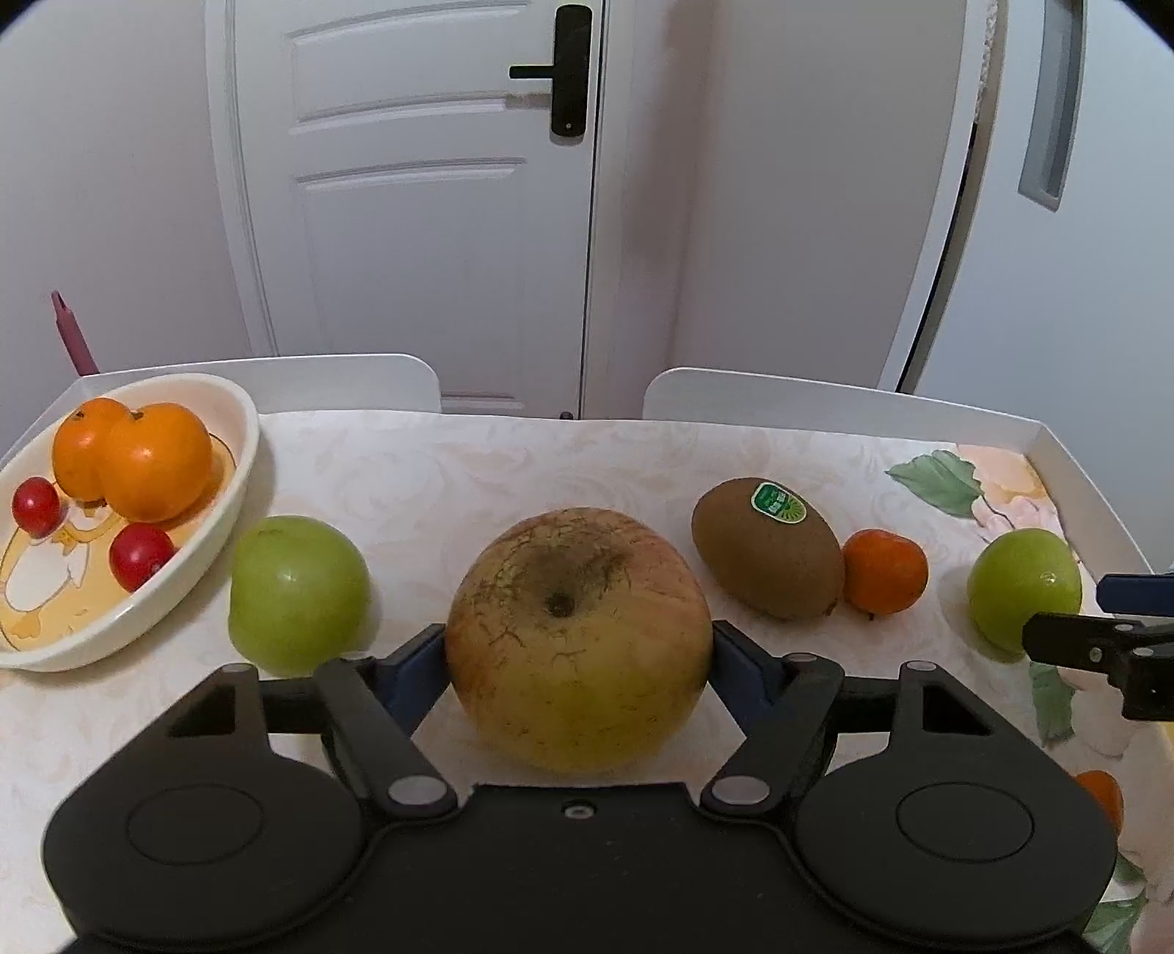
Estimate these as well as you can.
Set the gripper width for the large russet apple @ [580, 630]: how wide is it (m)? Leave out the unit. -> 0.064
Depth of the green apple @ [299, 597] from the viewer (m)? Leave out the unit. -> 0.146
